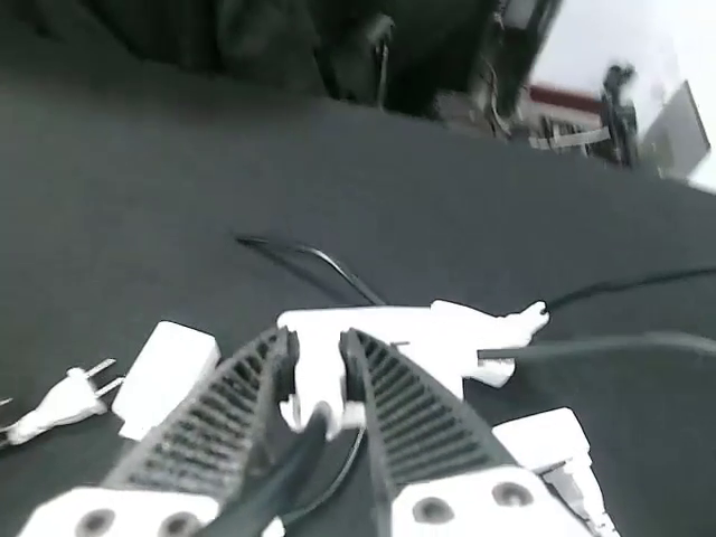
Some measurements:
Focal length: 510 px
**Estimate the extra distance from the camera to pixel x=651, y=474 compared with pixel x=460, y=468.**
~160 mm

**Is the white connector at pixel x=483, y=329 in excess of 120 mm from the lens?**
yes

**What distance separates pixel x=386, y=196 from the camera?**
~341 mm

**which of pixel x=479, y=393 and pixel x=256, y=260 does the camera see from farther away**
pixel x=256, y=260

